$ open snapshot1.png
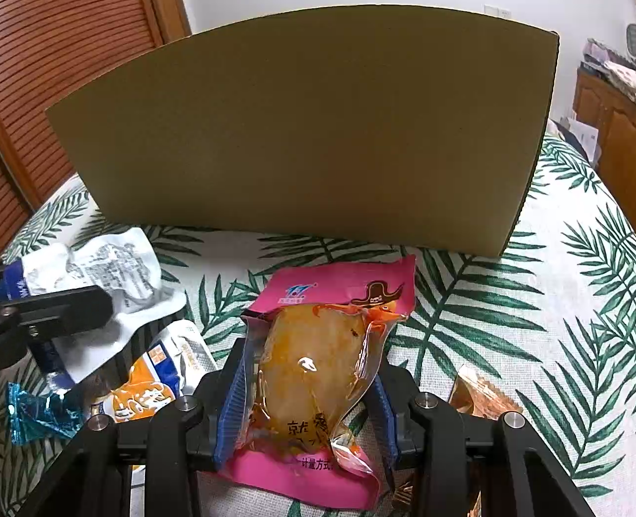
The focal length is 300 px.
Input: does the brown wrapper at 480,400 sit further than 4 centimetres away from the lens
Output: yes
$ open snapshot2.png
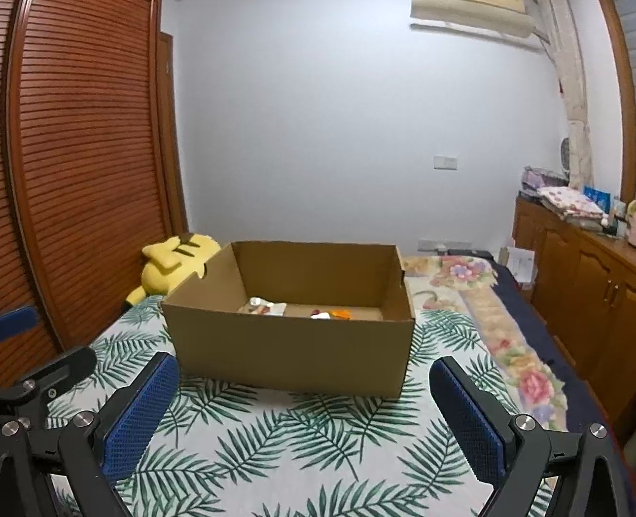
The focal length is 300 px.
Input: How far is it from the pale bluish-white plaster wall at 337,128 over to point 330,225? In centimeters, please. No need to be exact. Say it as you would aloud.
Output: seventy centimetres
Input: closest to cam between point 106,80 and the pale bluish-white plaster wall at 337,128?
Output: point 106,80
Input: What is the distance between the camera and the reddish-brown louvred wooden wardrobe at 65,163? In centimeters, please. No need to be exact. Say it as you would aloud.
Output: sixty-five centimetres
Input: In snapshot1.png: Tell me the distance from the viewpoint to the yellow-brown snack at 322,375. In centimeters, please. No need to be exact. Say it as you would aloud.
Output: nine centimetres
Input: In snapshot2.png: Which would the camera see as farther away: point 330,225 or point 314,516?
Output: point 330,225
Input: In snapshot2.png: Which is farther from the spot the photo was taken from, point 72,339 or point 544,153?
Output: point 544,153
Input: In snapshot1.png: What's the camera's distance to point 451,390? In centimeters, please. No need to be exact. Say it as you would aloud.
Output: eleven centimetres
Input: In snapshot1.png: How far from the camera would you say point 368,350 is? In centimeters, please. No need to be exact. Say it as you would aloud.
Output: ten centimetres
